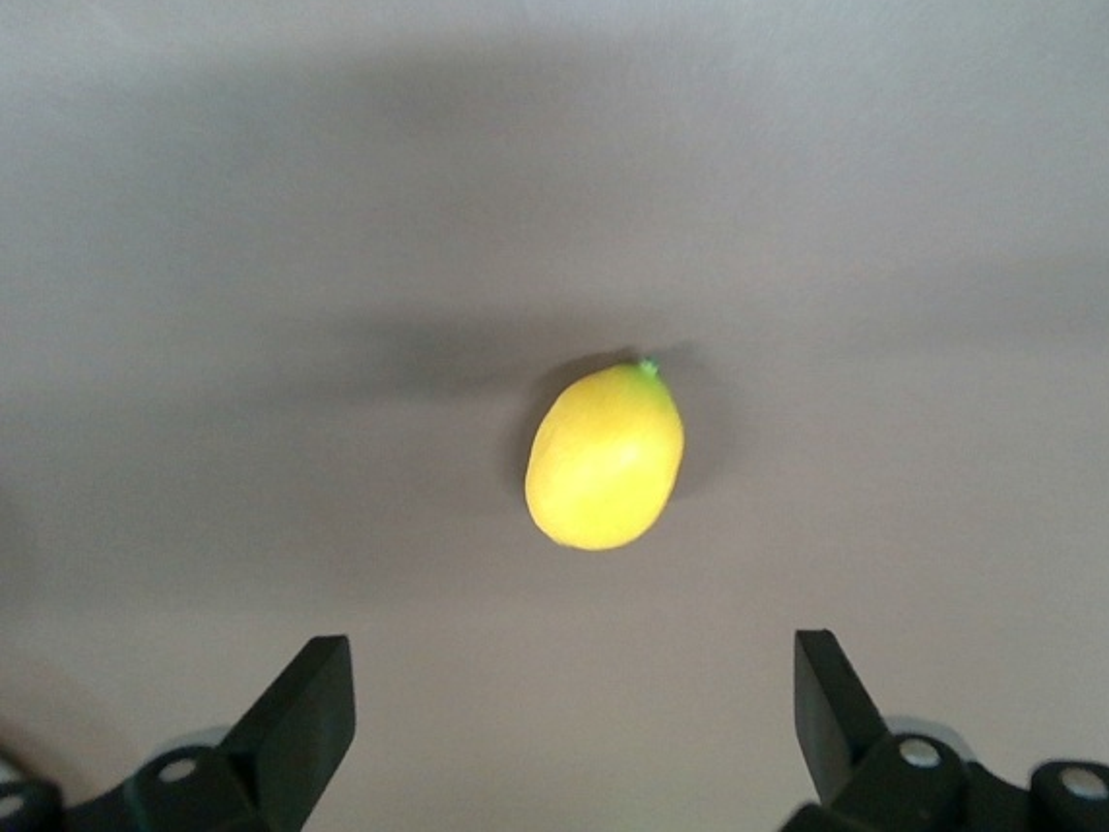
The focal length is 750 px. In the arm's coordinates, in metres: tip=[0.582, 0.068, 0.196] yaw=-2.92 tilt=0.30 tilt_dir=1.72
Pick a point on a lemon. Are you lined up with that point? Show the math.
Lemon: at (609, 443)
Spot straight below the gripper: (606, 329)
Gap right in the picture ~ 0.003 m
Gap up in the picture ~ -0.026 m
Picture right, in the arm's axes = (cos(yaw), sin(yaw)) = (cos(-2.92), sin(-2.92)) = (-0.976, -0.220)
Picture up, in the arm's axes = (-sin(yaw), cos(yaw)) = (0.220, -0.976)
Move = gap right * picture right + gap up * picture up = 0.003 * (-0.976, -0.220) + (-0.026) * (0.220, -0.976) = (-0.009, 0.025) m
Goal = tip + move = (0.582, 0.068) + (-0.009, 0.025) = (0.573, 0.093) m
Distance to move = sqrt((-0.009)**2 + 0.025**2) = 0.027 m
Lined up (within 0.02 m)? 0.027 >= 0.02, so no
